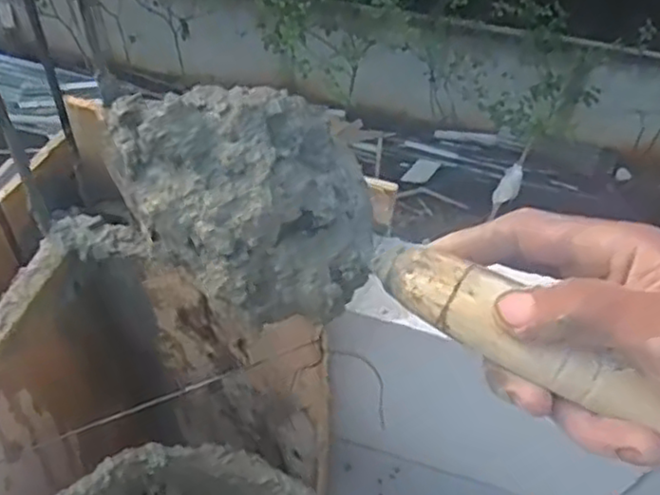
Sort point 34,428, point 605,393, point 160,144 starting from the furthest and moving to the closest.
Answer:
point 34,428, point 160,144, point 605,393

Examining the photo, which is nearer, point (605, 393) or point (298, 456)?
point (605, 393)

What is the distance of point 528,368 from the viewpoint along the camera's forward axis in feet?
0.887

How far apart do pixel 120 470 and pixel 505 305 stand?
0.266 metres

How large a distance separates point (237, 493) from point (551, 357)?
0.892 feet

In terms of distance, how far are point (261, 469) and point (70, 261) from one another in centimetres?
18.5

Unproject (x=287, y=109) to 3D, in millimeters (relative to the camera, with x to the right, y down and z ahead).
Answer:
(-20, -64, 322)

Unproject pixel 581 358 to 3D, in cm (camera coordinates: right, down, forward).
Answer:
(9.4, 4.1, 26.0)

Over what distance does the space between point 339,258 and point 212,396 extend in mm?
290

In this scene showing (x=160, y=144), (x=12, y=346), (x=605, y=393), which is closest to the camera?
(x=605, y=393)

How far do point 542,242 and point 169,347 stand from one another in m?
0.322

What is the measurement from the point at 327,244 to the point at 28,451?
26.1cm

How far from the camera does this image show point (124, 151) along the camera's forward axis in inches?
12.27

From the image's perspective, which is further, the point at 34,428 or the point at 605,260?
the point at 34,428

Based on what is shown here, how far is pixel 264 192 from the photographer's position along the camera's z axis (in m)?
0.300

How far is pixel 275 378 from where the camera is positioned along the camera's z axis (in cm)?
51.1

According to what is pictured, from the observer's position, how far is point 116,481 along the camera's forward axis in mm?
407

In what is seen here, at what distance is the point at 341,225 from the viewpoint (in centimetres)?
32.6

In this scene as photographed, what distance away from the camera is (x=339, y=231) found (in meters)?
0.324

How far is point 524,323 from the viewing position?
254 millimetres

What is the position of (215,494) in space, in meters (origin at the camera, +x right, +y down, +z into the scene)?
(-0.076, 0.164, 0.456)

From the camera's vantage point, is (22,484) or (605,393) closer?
(605,393)

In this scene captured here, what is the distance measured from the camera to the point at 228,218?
298 millimetres
